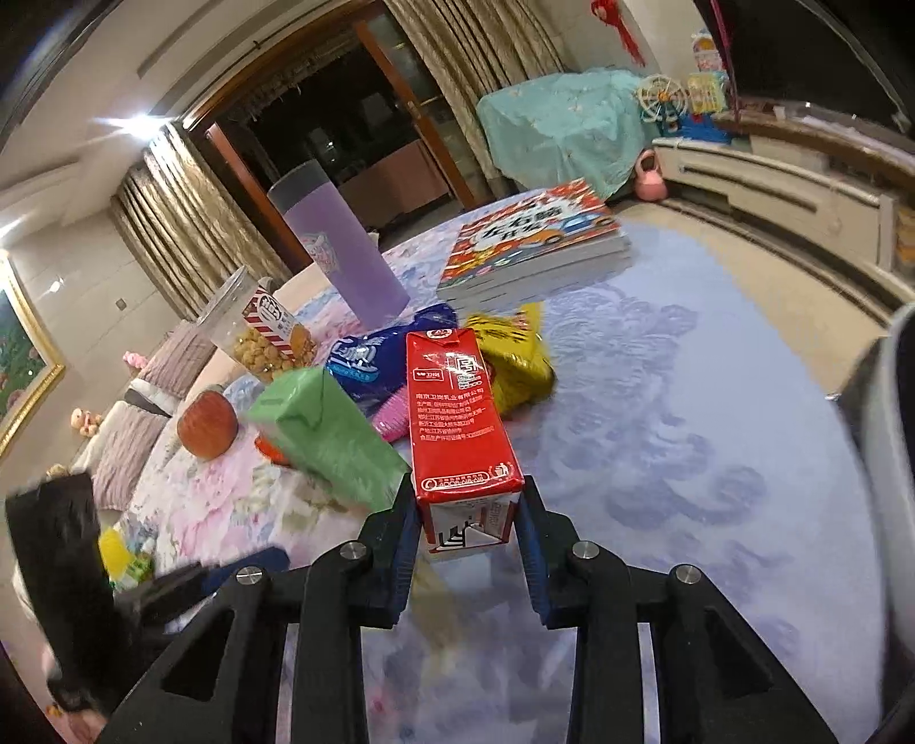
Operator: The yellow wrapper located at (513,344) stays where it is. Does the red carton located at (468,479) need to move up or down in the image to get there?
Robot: Up.
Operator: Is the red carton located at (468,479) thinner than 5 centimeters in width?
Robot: Yes.
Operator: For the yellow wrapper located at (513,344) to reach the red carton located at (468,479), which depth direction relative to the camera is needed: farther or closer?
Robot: Closer.
